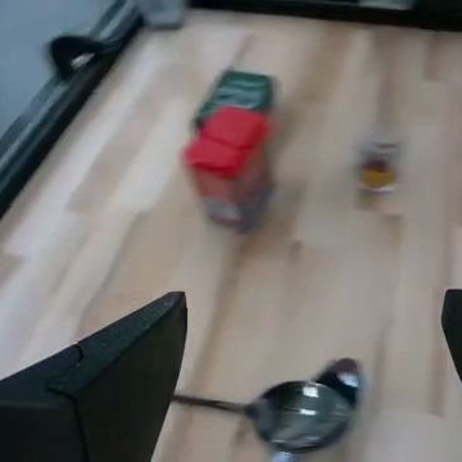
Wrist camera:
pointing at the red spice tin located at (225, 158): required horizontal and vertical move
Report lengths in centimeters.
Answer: 4.9 centimetres left, 0.5 centimetres up
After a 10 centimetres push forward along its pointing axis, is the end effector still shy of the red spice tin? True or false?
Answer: true
